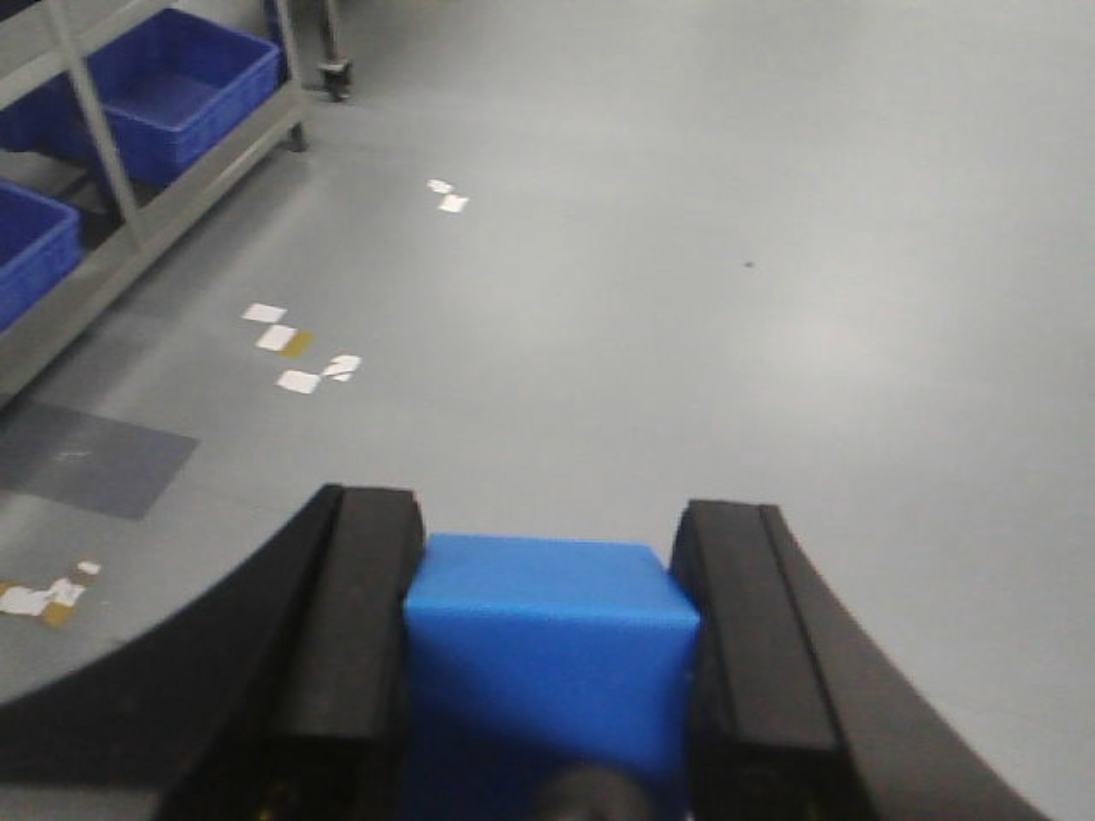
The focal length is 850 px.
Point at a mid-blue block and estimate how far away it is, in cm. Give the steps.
Location: (548, 659)
Edge pixels: (548, 784), (554, 541)
Apparent size = √((554 - 548)² + (784 - 541)²) = 243 px
Physical size ≈ 3.2 cm
Distance = focal length · physical size / apparent size = 850 · 3.2 / 243 = 11.2 cm
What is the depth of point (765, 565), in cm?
10.5
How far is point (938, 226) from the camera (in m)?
1.891
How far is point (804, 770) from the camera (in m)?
0.076
